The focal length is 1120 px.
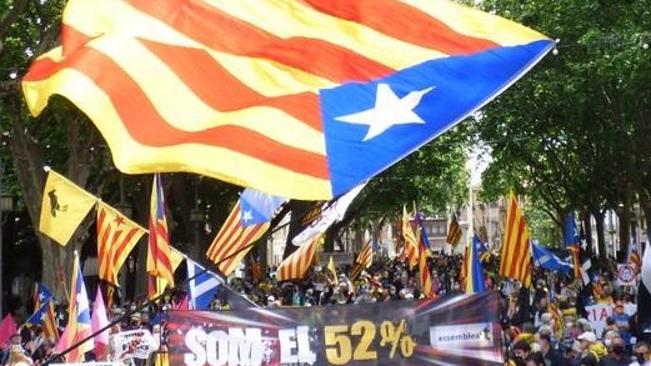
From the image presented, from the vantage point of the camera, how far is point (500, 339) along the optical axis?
6.96 metres

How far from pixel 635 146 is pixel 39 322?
24.7 m

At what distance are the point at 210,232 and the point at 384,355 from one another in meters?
41.8

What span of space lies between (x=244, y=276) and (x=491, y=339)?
39.7 meters

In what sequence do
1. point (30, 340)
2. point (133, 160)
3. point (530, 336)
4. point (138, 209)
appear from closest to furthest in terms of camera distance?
point (133, 160) < point (530, 336) < point (30, 340) < point (138, 209)

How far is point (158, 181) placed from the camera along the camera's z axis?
14.1 m

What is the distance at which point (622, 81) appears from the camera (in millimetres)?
29853

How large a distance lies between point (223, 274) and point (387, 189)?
98.2 feet

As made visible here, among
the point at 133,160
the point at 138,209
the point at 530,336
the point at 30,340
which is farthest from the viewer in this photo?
the point at 138,209

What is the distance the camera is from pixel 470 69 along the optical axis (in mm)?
5624

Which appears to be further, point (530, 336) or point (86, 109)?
point (530, 336)

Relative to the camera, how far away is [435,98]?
5561 mm

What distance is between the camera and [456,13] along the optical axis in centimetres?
597

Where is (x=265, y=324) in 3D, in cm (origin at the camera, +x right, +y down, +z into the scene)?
(-37, 88, 711)

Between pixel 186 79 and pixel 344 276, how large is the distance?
4423cm

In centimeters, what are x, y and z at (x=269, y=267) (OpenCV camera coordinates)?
(-284, 438, 5846)

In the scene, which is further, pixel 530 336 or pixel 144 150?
pixel 530 336

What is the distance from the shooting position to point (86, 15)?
5.97 metres

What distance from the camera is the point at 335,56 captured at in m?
5.86

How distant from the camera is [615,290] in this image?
2894 cm

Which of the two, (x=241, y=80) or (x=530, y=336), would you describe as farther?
(x=530, y=336)

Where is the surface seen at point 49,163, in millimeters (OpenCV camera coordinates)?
(-9199, -690, 38687)

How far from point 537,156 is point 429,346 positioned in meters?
45.3
